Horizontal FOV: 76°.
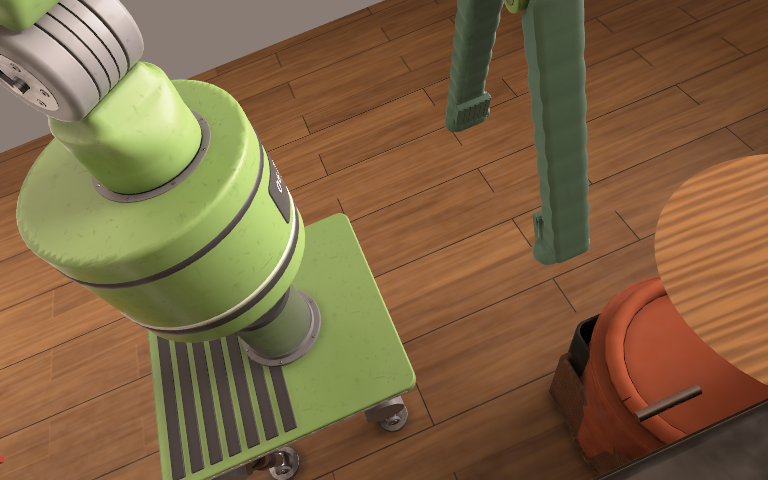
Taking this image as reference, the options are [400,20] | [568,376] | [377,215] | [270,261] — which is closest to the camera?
[270,261]

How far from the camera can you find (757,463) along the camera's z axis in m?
0.558

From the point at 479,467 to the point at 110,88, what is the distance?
4.324 feet

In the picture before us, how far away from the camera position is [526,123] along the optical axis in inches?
81.95

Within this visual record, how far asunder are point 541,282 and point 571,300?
0.112 metres

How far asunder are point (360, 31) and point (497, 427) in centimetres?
209.1

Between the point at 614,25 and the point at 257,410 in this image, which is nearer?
the point at 257,410

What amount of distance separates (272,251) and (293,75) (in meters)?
1.996

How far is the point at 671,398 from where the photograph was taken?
0.852 metres

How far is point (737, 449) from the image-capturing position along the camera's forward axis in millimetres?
568

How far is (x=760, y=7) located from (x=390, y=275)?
205.1 cm

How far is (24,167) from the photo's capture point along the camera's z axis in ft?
8.329

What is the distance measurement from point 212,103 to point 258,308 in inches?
12.74

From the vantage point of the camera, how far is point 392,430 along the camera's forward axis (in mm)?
1494

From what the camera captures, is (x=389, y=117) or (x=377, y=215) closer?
(x=377, y=215)

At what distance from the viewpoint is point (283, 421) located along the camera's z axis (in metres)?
1.062

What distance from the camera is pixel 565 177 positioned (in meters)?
0.320

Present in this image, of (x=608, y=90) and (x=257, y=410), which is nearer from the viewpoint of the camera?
(x=257, y=410)

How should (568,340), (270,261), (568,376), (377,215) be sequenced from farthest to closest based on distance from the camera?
(377,215)
(568,340)
(568,376)
(270,261)

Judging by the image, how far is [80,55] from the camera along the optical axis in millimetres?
512

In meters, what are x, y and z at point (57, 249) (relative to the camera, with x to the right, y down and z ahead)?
(-0.414, 0.012, 0.628)

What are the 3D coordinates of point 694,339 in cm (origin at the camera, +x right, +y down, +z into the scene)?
(65.0, 20.8, 103.8)

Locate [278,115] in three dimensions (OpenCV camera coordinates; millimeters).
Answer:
(-510, -602, 2397)
